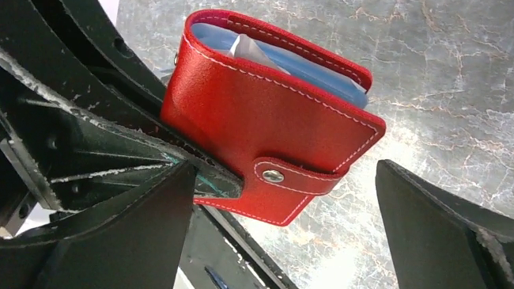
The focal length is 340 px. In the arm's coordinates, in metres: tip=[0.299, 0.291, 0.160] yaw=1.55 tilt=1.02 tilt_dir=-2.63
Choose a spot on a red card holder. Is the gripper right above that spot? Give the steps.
Red card holder: pixel (271, 123)
Spot straight below the gripper: (285, 167)
Gap right in the image ≈ 0.010 m (measured in the arm's xy plane; from this camera angle, the point appears left of the landing spot)
Gap up in the image ≈ 0.020 m
Image right, in the arm's axes = (cos(yaw), sin(yaw)) = (cos(1.55), sin(1.55)) = (0.021, 1.000)
Image up, in the arm's axes = (-sin(yaw), cos(yaw)) = (-1.000, 0.021)
Move = gap right × image right + gap up × image up = 0.010 × (0.021, 1.000) + 0.020 × (-1.000, 0.021) = (-0.020, 0.010) m
Target = tip + move = (0.299, 0.291) + (-0.020, 0.010) = (0.279, 0.301) m
Distance to move = √((-0.020)² + 0.010²) = 0.022 m
Lined up (within 0.02 m)? 0.022 ≥ 0.02, so no
